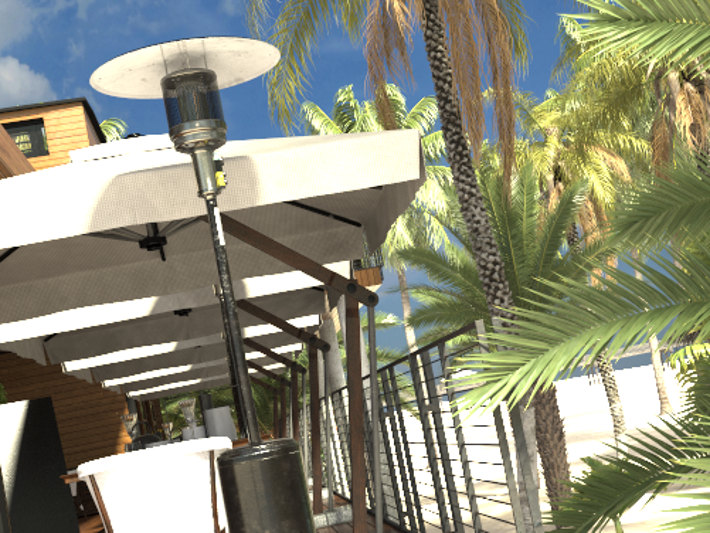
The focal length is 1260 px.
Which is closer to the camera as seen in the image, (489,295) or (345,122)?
(489,295)

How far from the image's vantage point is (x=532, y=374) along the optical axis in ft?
13.6

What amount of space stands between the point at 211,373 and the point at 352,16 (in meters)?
8.70

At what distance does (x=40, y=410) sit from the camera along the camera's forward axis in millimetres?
10300

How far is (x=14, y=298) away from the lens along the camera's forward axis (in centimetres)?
737

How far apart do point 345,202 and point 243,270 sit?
34.9 inches

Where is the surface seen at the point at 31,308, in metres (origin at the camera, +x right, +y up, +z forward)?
(-1.84, -0.24, 7.37)

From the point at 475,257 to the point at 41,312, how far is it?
13078mm

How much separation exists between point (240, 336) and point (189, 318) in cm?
628

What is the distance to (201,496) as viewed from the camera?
16.6 feet

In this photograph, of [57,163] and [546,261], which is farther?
[57,163]

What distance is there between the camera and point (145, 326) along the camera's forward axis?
35.3ft

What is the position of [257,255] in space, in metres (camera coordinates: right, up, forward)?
(-0.57, 0.06, 7.52)

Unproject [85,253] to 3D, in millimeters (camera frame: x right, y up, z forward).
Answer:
(-1504, 75, 7203)

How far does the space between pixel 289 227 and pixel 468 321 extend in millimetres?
14830

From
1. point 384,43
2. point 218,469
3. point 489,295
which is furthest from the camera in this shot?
point 384,43

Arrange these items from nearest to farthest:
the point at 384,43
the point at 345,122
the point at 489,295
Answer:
the point at 489,295
the point at 384,43
the point at 345,122

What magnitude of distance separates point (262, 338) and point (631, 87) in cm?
1056

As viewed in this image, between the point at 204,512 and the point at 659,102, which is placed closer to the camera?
the point at 204,512

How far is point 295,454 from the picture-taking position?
4.49m

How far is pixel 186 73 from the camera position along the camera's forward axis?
182 inches

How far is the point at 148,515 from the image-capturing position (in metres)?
5.02

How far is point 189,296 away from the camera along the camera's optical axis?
8450mm
